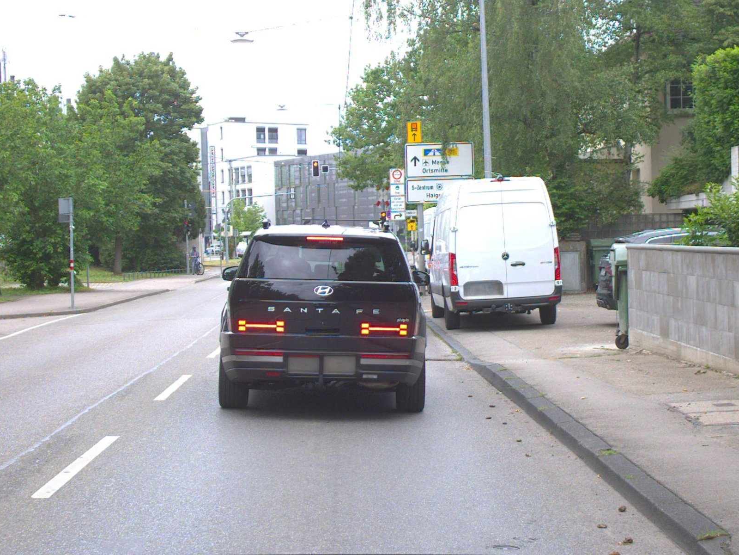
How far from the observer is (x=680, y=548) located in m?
8.19

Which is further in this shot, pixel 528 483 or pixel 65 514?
pixel 528 483

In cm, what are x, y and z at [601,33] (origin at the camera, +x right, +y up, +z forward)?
(608, 637, 4158)

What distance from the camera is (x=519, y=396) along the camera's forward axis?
53.9 ft

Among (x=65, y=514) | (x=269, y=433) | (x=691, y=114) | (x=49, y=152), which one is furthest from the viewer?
(x=49, y=152)

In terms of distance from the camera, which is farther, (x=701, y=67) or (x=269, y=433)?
(x=701, y=67)

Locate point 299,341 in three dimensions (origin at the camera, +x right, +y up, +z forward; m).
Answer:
(-0.59, -0.54, 13.35)

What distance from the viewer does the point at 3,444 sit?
1196cm

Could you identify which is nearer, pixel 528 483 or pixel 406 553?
pixel 406 553

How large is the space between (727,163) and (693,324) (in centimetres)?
2317

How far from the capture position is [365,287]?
43.8 ft

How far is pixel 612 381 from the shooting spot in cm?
1595

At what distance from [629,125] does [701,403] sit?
2947cm

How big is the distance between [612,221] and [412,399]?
99.4 feet

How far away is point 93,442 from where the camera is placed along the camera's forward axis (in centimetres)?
1196

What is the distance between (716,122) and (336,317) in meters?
27.6

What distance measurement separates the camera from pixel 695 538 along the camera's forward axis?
7989 mm

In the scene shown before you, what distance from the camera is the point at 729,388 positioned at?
1460 cm

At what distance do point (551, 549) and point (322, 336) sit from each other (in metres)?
5.35

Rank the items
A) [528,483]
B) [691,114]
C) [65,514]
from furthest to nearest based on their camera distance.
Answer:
[691,114]
[528,483]
[65,514]

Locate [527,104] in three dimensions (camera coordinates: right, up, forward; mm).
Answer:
(4223, 4565, 42232)

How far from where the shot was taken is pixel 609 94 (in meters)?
42.5

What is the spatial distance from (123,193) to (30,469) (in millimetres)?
48870
